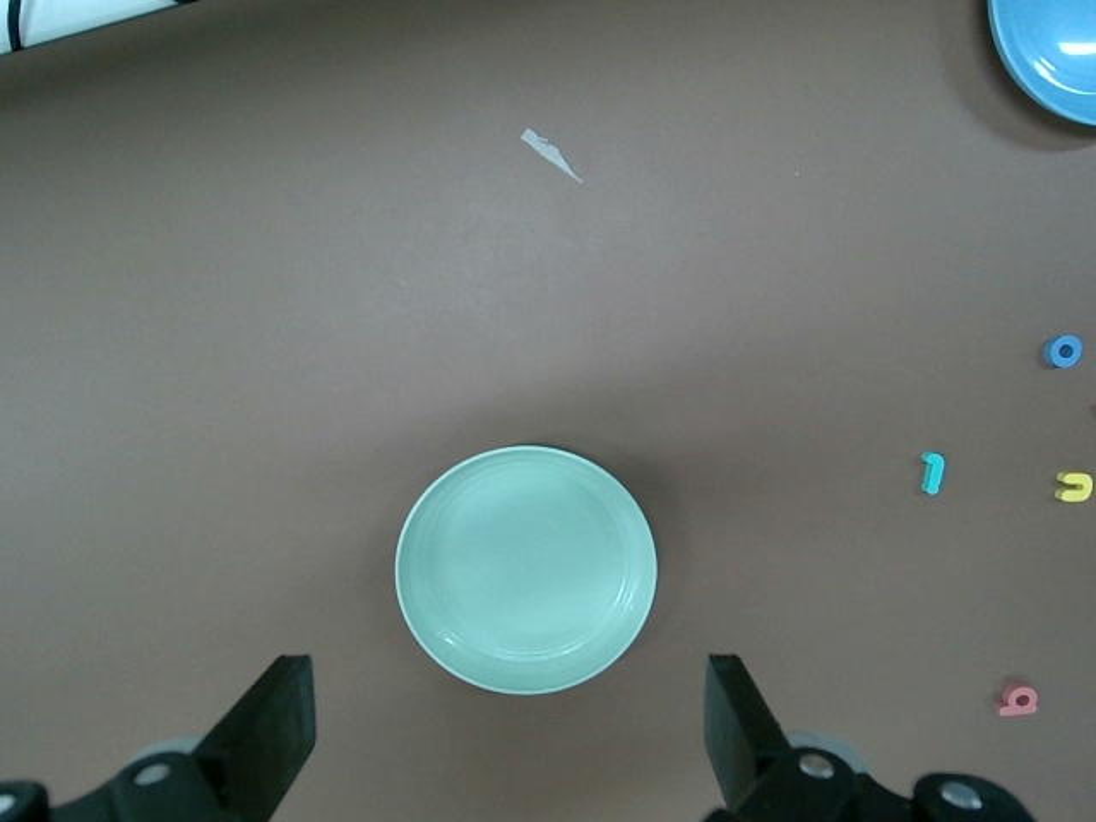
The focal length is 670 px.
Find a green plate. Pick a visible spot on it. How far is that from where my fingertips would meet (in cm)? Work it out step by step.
Where the fingertips would meet: pixel (511, 669), depth ≈ 16.4 cm
Green plate: pixel (526, 569), depth ≈ 52.5 cm
Ahead = object depth - fingertip depth = 52.5 - 16.4 = 36.1 cm
Right of the fingertips ≈ -1.1 cm
Down from the fingertips ≈ 5.7 cm
Straight-line distance = √(ahead² + right² + down²) = √(36.1² + (-1.1)² + 5.7²) = 36.6 cm
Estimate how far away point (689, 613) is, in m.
0.540
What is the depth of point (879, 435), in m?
0.521
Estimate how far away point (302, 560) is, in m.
0.522
